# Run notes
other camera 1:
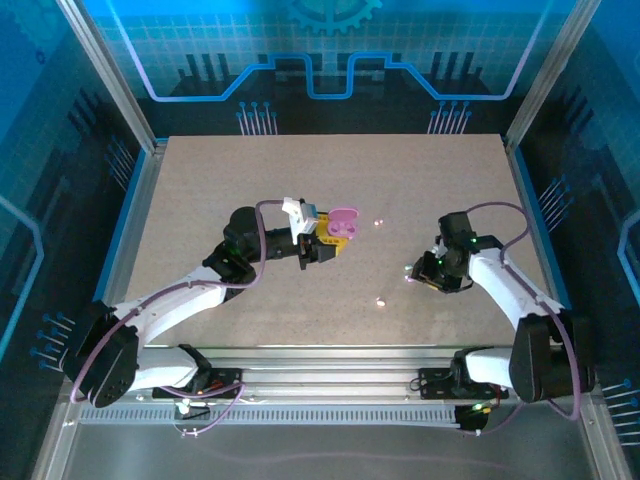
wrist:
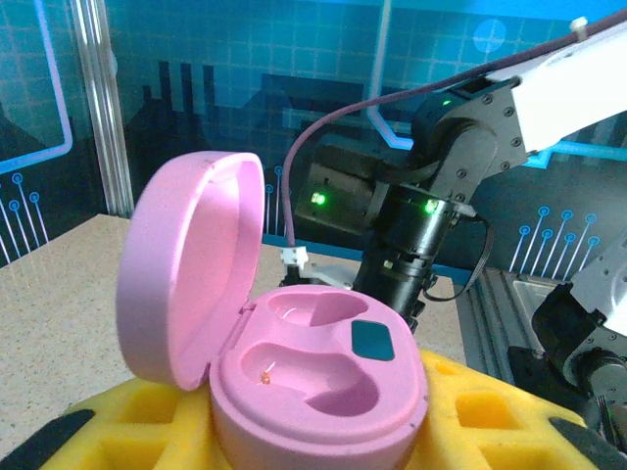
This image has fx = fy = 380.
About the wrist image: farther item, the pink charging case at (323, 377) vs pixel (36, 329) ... Pixel (36, 329).
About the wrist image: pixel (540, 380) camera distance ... 429 mm.
